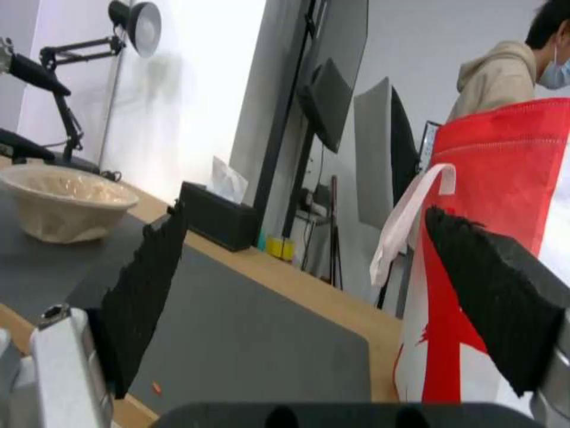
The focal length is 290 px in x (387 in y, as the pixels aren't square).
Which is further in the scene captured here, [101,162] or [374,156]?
[374,156]

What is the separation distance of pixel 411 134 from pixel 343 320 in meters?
1.592

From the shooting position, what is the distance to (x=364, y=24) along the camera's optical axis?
156.8 cm

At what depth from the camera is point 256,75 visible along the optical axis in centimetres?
101.9

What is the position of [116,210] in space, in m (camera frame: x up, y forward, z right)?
(0.008, 0.505, -0.298)

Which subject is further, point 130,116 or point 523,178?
point 130,116

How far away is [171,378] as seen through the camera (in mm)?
309

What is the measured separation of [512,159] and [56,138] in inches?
56.75

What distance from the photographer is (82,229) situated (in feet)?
1.537

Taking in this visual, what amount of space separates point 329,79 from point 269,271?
619 millimetres

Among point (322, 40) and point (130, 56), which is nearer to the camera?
point (322, 40)

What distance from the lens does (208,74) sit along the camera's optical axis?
101.2cm

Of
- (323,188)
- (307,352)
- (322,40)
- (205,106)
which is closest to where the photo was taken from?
(307,352)

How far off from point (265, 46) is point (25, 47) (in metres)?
0.981

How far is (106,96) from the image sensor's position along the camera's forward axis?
1.095 meters

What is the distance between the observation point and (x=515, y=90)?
0.952 meters

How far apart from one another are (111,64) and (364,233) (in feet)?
8.653

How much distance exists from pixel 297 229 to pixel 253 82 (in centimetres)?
122.6

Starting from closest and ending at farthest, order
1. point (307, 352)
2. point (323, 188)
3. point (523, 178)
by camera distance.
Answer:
point (523, 178), point (307, 352), point (323, 188)

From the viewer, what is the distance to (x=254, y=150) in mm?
1140

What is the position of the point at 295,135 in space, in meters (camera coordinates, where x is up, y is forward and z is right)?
(0.298, 1.420, 0.051)

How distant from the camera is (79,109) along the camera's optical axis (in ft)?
3.662

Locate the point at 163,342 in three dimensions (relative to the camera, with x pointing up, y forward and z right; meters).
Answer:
(-0.117, 0.355, -0.151)
